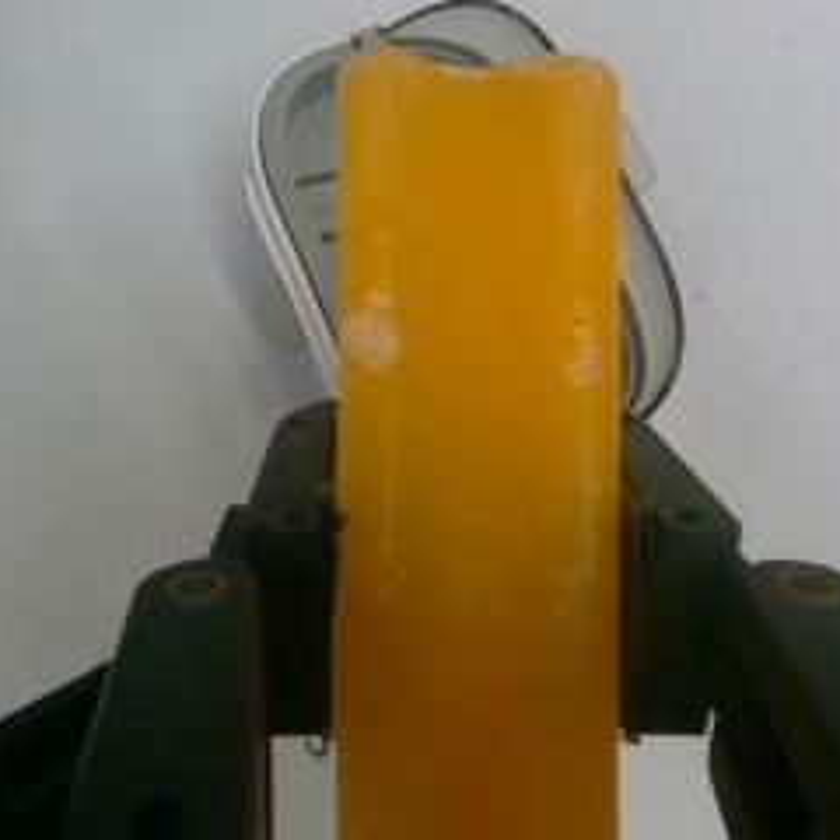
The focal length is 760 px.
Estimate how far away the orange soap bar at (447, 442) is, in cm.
8.1
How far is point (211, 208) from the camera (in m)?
0.237
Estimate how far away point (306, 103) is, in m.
0.192
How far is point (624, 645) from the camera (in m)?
0.081
